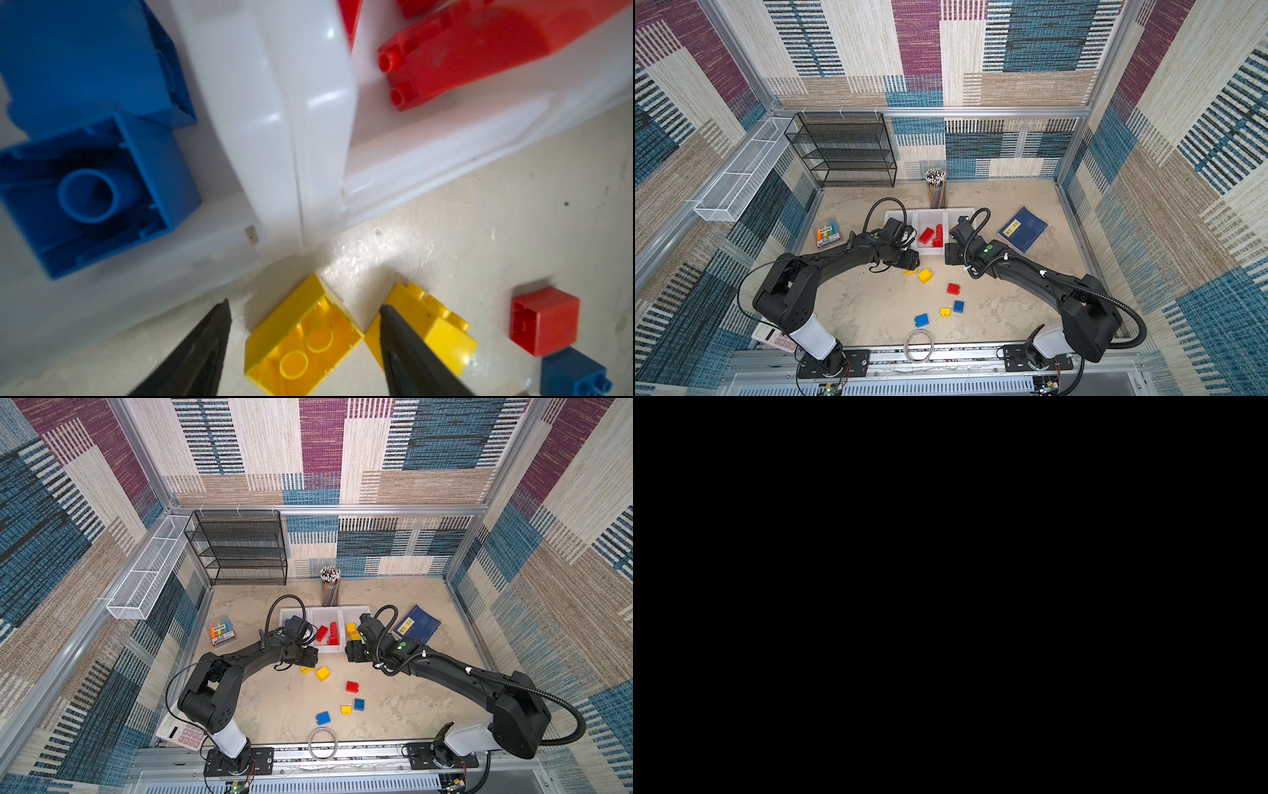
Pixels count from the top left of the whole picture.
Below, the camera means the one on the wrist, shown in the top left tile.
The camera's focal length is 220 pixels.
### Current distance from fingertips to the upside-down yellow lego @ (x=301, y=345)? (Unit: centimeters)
2.0 cm.

